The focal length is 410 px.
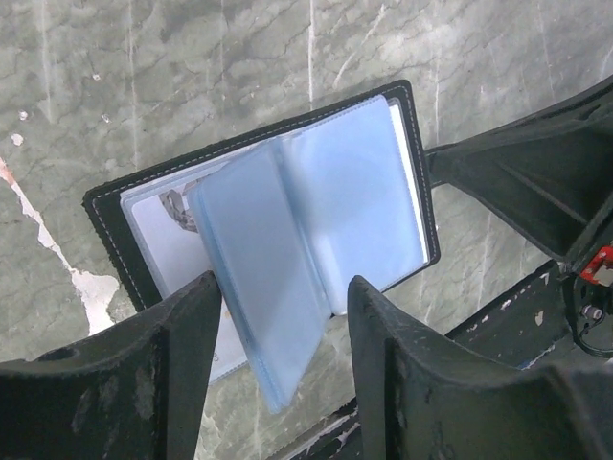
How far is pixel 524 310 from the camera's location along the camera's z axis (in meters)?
0.30

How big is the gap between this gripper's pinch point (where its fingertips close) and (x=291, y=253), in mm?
35

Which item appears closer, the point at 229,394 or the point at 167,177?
the point at 167,177

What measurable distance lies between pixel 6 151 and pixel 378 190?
158 mm

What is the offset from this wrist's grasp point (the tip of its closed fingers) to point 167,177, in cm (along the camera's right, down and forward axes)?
(-4.8, -3.9, 1.7)

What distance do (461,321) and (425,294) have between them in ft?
0.13

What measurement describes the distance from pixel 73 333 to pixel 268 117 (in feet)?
0.41

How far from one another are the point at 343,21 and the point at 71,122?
4.92 inches

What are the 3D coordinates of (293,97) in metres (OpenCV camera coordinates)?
(-0.006, -0.060, 0.188)

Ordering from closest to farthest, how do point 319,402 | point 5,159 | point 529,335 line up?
point 5,159 → point 319,402 → point 529,335

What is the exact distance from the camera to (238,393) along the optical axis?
209mm

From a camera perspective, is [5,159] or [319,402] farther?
[319,402]

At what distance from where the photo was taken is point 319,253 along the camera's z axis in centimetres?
20.0

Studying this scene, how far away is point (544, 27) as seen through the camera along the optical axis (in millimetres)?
247

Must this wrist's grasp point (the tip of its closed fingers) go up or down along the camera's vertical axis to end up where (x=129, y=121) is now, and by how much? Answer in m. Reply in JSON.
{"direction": "up", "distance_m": 0.061}

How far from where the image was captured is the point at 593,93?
17.1 centimetres

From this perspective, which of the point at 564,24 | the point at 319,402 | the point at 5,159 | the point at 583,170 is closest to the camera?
the point at 5,159

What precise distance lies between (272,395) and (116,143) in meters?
0.12

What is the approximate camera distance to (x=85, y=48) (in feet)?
0.49

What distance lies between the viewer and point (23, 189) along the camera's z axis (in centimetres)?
15.0

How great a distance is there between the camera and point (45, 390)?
0.152ft

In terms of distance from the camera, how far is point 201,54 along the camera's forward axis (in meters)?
0.17

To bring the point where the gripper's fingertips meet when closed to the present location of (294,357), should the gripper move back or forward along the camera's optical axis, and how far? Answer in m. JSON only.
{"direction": "forward", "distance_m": 0.023}

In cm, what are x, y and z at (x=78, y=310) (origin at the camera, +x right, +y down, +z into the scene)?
(-9.4, 3.3, 16.7)

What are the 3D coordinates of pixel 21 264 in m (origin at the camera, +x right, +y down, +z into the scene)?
(-0.109, 0.013, 0.155)

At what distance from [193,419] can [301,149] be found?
119 mm
